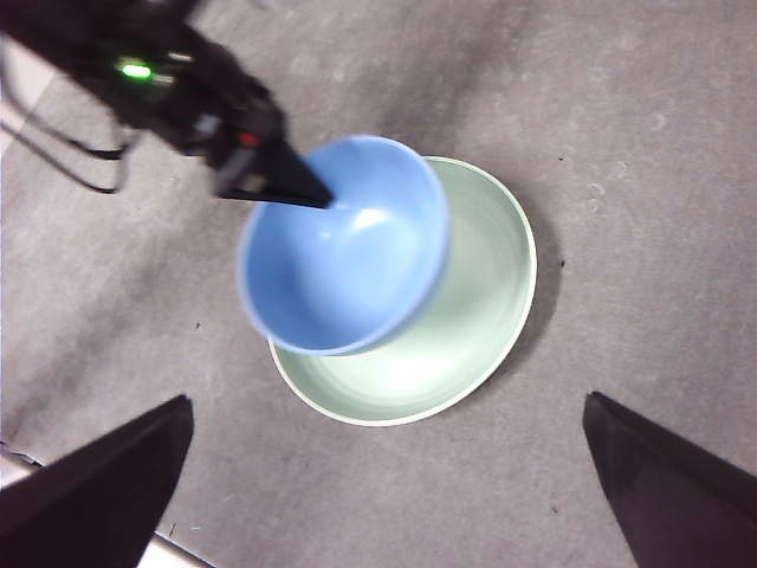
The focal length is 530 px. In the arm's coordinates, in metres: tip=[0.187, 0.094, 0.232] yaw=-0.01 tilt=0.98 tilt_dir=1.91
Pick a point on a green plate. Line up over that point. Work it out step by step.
Green plate: at (403, 381)
Where the gripper would land: (564, 516)
Offset right in the picture ≈ -0.089 m
Offset up in the picture ≈ 0.084 m
Picture right, in the arm's axes = (cos(yaw), sin(yaw)) = (cos(-0.01), sin(-0.01)) = (1.000, -0.010)
Picture up, in the arm's axes = (-sin(yaw), cos(yaw)) = (0.010, 1.000)
Move = offset right · picture right + offset up · picture up = -0.089 · (1.000, -0.010) + 0.084 · (0.010, 1.000) = (-0.088, 0.085) m
Goal = tip + move = (0.187, 0.094) + (-0.088, 0.085) = (0.099, 0.179) m
Length of the move = √((-0.088)² + 0.085²) = 0.122 m
Lined up already (within 0.02 m)? 0.122 ≥ 0.02, so no
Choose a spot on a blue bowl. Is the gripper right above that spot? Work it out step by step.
Blue bowl: at (332, 278)
Where the gripper would land: (564, 516)
Offset right in the picture ≈ -0.126 m
Offset up in the picture ≈ 0.153 m
Picture right, in the arm's axes = (cos(yaw), sin(yaw)) = (cos(-0.01), sin(-0.01)) = (1.000, -0.010)
Picture up, in the arm's axes = (-sin(yaw), cos(yaw)) = (0.010, 1.000)
Move = offset right · picture right + offset up · picture up = -0.126 · (1.000, -0.010) + 0.153 · (0.010, 1.000) = (-0.124, 0.154) m
Goal = tip + move = (0.187, 0.094) + (-0.124, 0.154) = (0.063, 0.248) m
Length of the move = √((-0.124)² + 0.154²) = 0.198 m
Lined up (within 0.02 m)? 0.198 ≥ 0.02, so no
